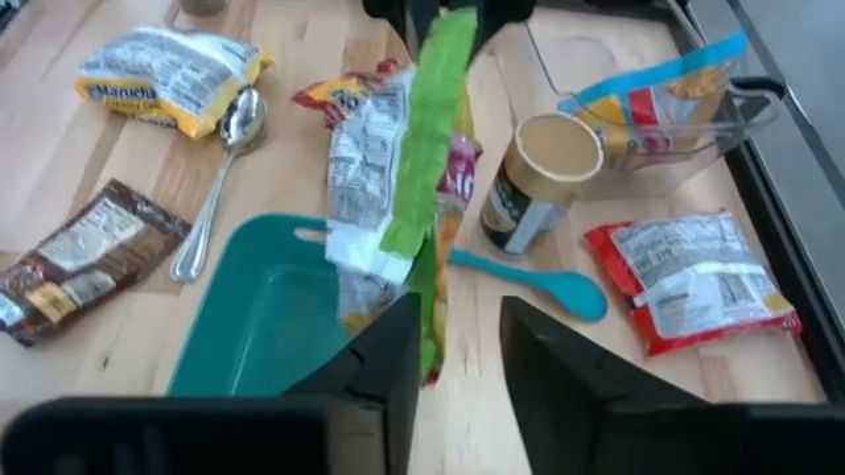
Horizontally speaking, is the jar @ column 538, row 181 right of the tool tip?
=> Yes
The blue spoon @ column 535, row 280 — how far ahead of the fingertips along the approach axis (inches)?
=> Around 8.3 in
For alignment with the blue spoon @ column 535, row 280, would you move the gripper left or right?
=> Right
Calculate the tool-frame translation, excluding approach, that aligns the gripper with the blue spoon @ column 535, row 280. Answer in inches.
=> 3.1 in right, 3.7 in down
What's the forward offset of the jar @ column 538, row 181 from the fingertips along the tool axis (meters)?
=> Around 0.167 m
